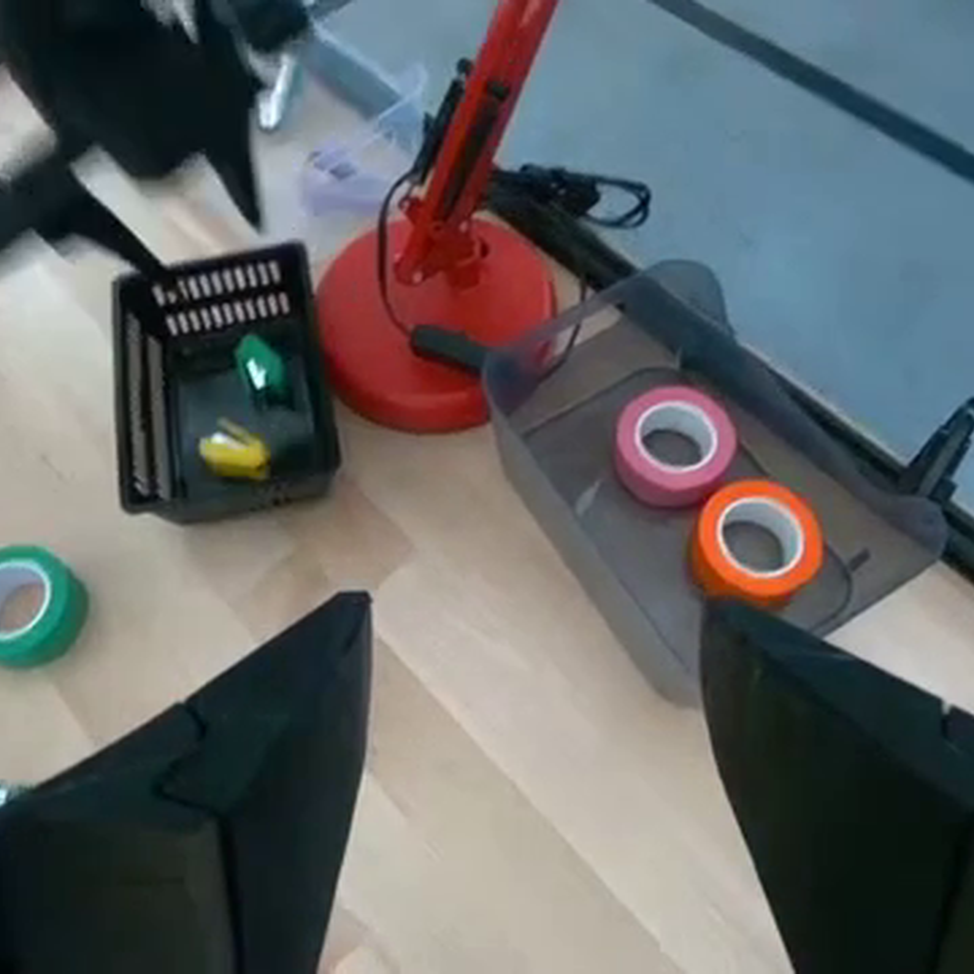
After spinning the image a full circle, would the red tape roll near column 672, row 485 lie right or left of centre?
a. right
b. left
a
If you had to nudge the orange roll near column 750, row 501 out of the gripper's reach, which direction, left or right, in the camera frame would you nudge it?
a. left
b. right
b
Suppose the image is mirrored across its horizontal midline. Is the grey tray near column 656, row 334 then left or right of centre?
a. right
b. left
a
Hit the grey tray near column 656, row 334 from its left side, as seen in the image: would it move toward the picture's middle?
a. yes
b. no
b
